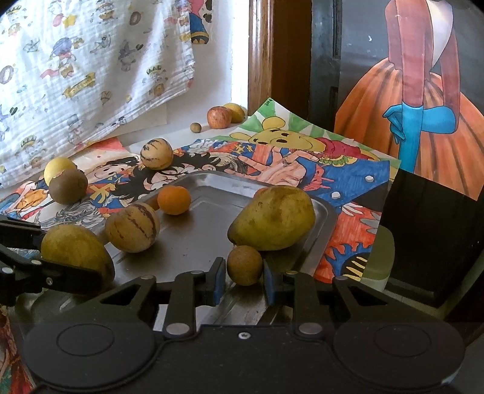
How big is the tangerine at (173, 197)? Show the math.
True size ≈ 3.2 cm
Endpoints: (173, 185), (173, 215)
Size in pixels = 215 − 185 = 30 px
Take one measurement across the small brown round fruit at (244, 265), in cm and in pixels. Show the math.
True size ≈ 2.7 cm
Endpoints: (244, 245), (244, 286)
Size in pixels = 286 − 245 = 41 px
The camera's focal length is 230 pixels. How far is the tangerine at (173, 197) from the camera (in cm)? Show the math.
Depth = focal length × true size / size in pixels = 230 × 3.2 / 30 = 24.5 cm
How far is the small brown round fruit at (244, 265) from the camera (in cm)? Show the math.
Depth = focal length × true size / size in pixels = 230 × 2.7 / 41 = 15.1 cm
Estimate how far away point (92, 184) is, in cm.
29.7
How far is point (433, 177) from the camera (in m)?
0.54
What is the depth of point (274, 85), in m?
0.54
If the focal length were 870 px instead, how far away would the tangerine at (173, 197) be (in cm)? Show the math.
Depth = focal length × true size / size in pixels = 870 × 3.2 / 30 = 92.8 cm
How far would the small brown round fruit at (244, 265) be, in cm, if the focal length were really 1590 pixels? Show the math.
Depth = focal length × true size / size in pixels = 1590 × 2.7 / 41 = 104.7 cm
